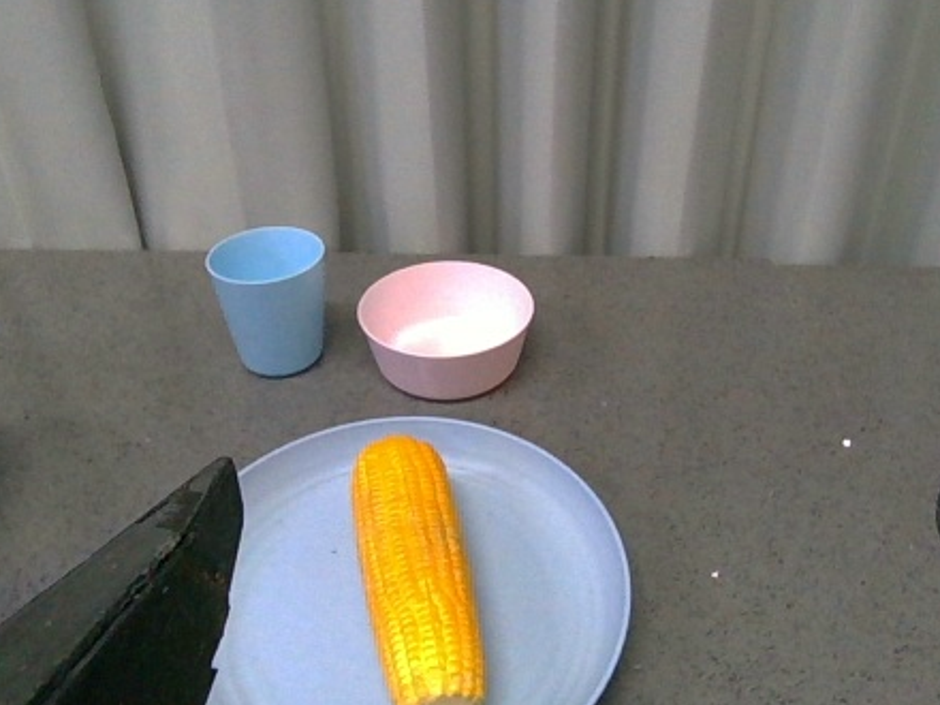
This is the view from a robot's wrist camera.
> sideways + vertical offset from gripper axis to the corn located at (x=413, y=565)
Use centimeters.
4.9 to the left, then 22.9 down
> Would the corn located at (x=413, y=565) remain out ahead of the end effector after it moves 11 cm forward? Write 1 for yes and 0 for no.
1
